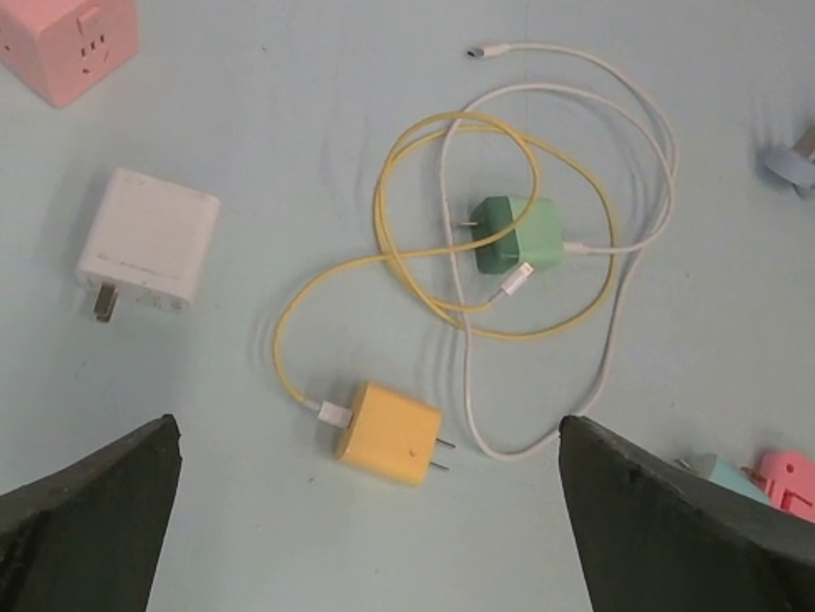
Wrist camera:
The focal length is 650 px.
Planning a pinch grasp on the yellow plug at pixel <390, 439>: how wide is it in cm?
4.3 centimetres
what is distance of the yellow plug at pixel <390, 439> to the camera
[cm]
31.6 centimetres
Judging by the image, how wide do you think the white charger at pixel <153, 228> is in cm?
5.2 centimetres
